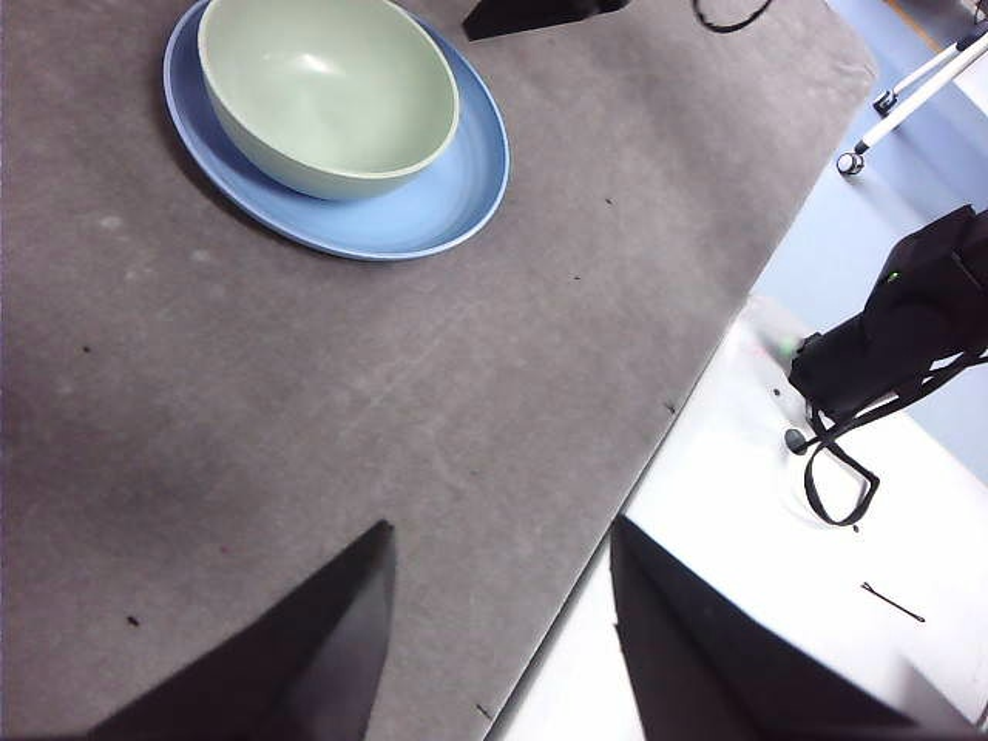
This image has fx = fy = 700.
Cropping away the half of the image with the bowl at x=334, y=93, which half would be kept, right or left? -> Right.
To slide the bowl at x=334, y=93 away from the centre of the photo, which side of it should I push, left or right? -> Right.
